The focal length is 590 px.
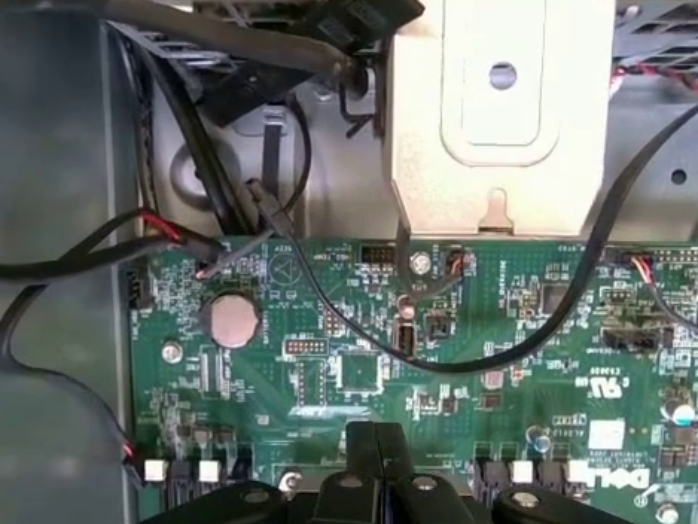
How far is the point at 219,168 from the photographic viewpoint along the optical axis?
0.735 ft

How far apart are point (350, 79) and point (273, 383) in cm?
12.8

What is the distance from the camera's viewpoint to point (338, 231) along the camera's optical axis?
233 mm

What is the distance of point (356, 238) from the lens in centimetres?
22.1

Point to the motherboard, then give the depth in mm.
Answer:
[346,363], 227 mm

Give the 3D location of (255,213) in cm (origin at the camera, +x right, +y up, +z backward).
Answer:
(-3.8, 1.9, -23.4)

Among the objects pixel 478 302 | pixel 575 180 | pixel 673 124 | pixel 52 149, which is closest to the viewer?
pixel 575 180

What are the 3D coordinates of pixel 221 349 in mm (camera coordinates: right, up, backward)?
(-50, -34, -226)

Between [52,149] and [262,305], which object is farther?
[262,305]

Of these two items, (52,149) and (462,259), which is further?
(462,259)

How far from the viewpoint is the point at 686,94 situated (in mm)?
229

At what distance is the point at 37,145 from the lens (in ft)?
0.542

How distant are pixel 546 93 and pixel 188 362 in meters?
0.162

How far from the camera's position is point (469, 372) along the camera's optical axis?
8.31 inches

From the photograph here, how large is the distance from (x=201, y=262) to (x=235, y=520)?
11.4 cm

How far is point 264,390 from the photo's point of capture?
0.228 metres

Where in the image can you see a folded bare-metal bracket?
[503, 64]

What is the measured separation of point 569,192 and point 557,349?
0.106 meters

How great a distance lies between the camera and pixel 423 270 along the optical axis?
0.725 feet
